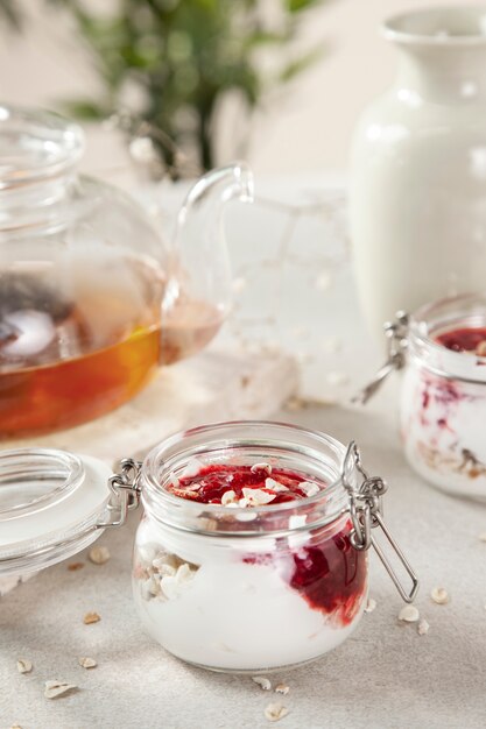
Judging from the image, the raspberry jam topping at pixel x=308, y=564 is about 78mm long.
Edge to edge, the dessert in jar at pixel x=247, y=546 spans 91mm.
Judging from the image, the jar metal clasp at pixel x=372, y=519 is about 62mm long.
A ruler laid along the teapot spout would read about 96mm.
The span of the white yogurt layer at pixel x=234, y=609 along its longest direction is 79mm.
